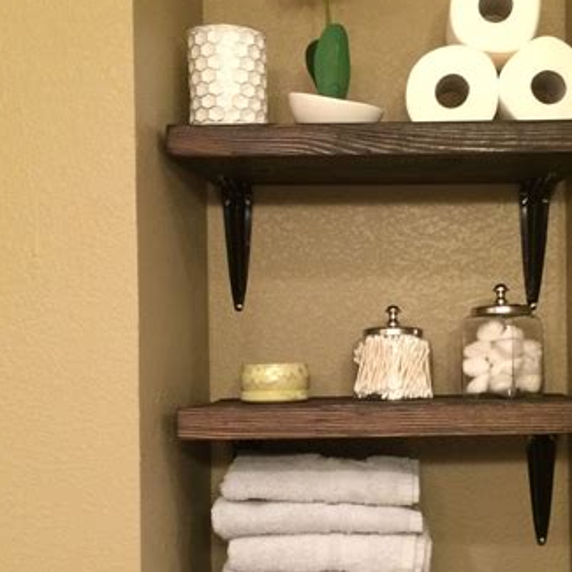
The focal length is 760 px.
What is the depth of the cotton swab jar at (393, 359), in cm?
105.6
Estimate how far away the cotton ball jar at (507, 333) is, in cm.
108.8
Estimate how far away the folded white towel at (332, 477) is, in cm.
105.1
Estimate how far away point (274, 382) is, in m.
1.051
